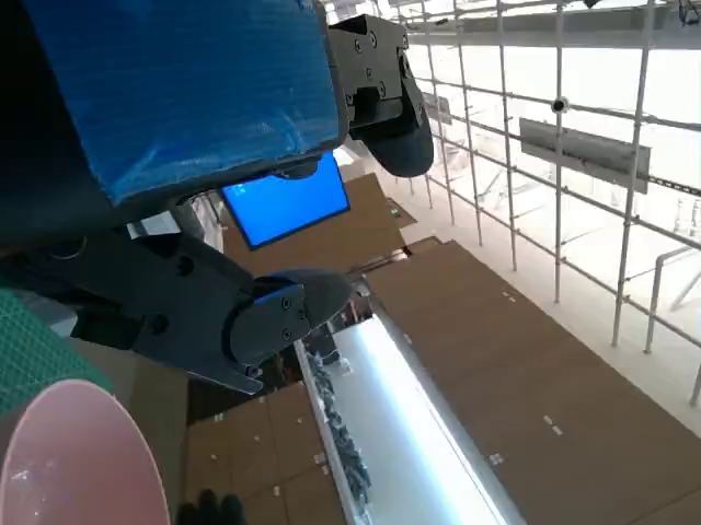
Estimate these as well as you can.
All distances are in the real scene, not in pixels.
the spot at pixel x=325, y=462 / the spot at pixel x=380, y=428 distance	20 inches
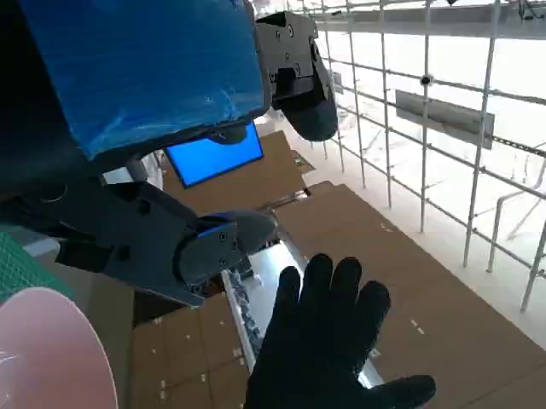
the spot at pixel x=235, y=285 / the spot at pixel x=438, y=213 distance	91 inches
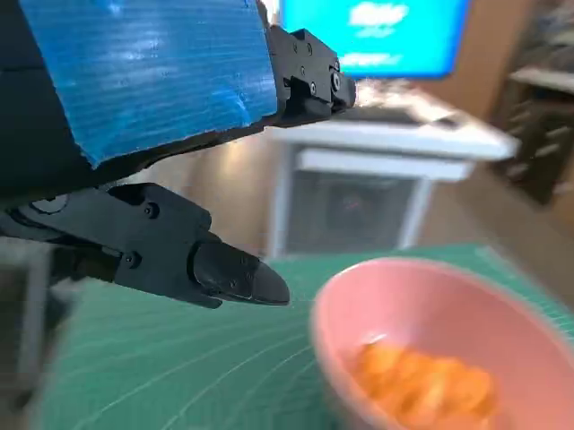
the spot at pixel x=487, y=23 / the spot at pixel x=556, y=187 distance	54 inches
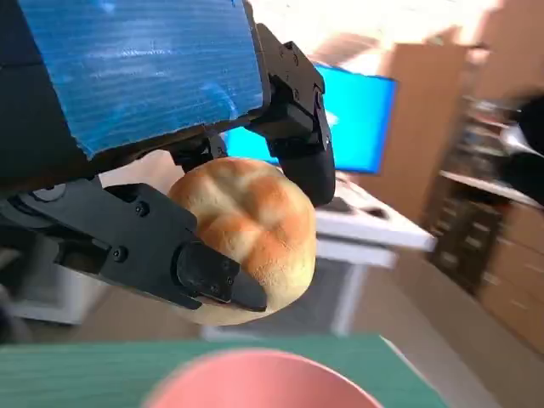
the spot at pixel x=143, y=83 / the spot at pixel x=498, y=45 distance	150 inches
